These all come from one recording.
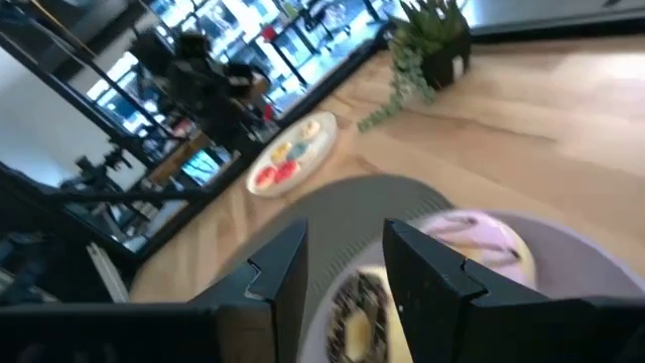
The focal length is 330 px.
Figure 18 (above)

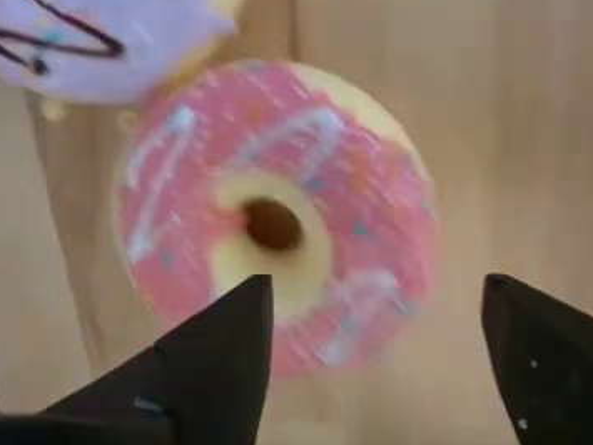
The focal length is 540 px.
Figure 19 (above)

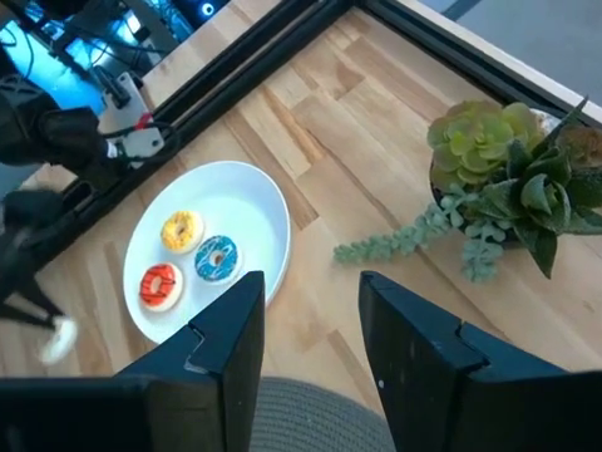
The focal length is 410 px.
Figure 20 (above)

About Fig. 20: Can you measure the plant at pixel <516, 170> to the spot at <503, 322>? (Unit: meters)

~0.113 metres.

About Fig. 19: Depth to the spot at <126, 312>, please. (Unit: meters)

~0.200 metres.

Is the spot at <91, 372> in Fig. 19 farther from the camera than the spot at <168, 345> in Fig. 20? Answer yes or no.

Yes.

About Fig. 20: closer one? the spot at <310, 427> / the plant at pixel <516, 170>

The plant at pixel <516, 170>.

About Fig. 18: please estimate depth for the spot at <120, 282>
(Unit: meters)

~0.647 metres.

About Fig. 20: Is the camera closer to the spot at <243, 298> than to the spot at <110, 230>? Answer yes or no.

Yes.

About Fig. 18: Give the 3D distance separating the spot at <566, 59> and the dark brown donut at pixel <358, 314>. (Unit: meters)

~0.317 metres.

